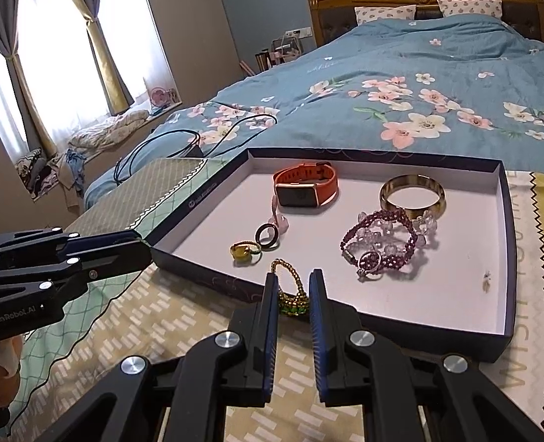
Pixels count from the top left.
1. Taking depth into account, what's the distance between the spot at pixel (x=336, y=94) and the spot at pixel (x=151, y=415) (mm)? Number only.
738
2. Taking depth into account, what's the distance between the spot at pixel (x=220, y=63) and the spot at pixel (x=500, y=40) (mm)? Number only.
2349
3. Taking depth into account, what's the distance between the spot at pixel (x=412, y=232) and the spot at pixel (x=511, y=317) (mm)? Number only.
96
4. Let me know the depth of the spot at pixel (x=199, y=34). Give it in mm. Number only.
2303
5. What distance separates the spot at pixel (x=511, y=317) from the camera (mm)? Number only.
117
